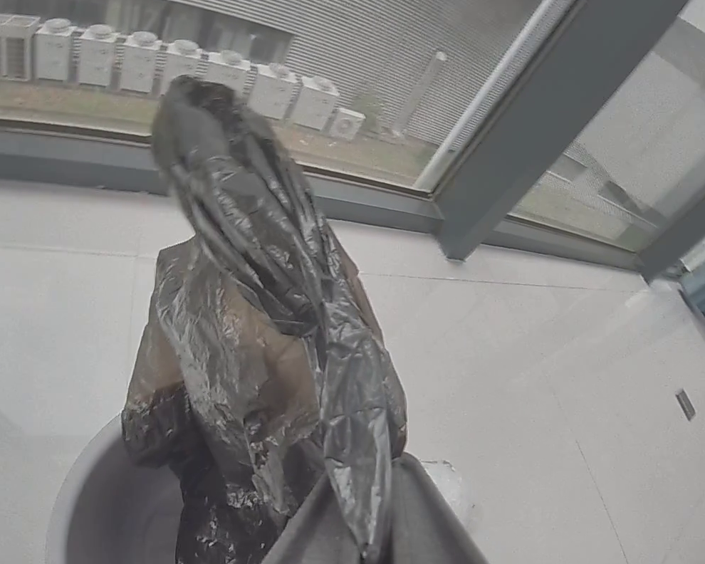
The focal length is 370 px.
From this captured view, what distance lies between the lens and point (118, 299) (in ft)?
1.458

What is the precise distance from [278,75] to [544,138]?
1.633ft

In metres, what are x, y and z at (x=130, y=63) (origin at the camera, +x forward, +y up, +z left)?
(0.453, 0.325, 0.337)

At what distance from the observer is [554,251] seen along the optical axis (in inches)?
44.04

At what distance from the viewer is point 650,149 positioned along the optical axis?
36.35 inches

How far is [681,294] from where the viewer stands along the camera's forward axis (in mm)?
1784

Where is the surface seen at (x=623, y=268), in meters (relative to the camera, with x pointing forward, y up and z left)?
(1.452, 0.052, -1.241)

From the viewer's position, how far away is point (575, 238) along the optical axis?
1.210 m

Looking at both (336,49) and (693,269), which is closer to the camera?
(336,49)

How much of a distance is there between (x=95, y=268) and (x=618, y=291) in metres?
1.618

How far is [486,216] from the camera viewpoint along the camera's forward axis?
753 millimetres

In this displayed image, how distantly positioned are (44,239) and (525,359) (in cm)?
89.6

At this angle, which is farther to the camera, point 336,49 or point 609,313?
point 609,313

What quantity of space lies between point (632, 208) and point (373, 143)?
1119mm

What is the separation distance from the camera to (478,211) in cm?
76.6

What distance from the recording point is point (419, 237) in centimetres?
83.3

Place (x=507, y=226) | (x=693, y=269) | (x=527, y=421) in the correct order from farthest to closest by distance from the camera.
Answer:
1. (x=693, y=269)
2. (x=507, y=226)
3. (x=527, y=421)

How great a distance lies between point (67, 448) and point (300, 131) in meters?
0.596

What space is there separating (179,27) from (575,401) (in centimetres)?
103.2

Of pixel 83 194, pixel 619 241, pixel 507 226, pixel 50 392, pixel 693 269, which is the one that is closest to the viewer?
pixel 50 392

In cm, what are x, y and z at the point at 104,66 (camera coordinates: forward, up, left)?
(44.0, 32.0, 37.6)

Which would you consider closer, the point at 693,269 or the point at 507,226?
the point at 507,226

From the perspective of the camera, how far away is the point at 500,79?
65.1 centimetres
